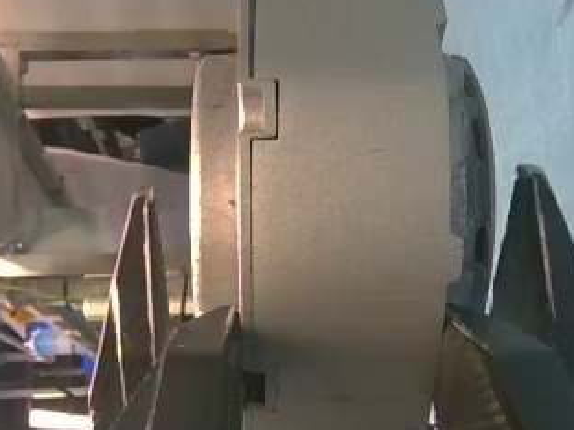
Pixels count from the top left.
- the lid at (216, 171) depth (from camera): 0.10 meters.
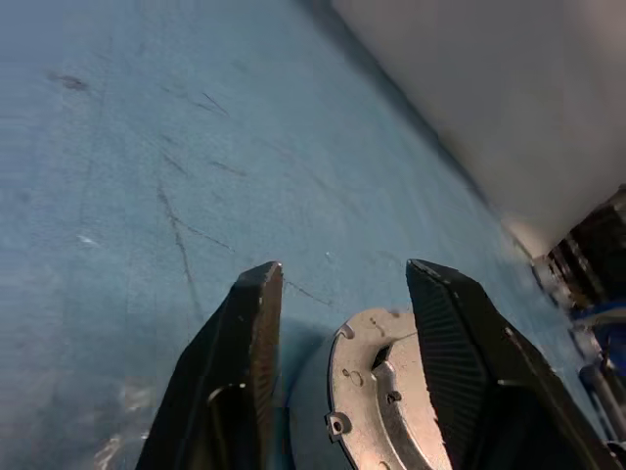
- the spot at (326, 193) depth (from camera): 0.26 meters.
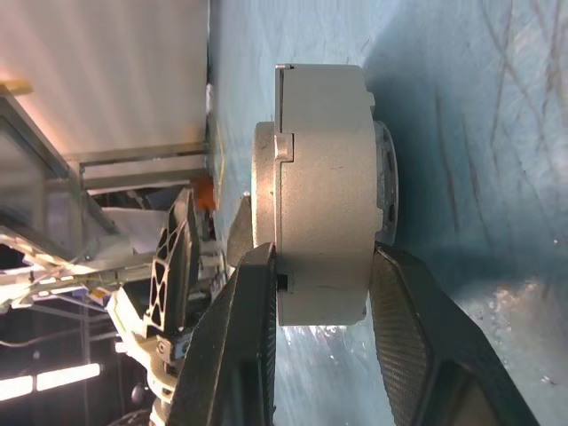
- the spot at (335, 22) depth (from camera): 0.16 meters.
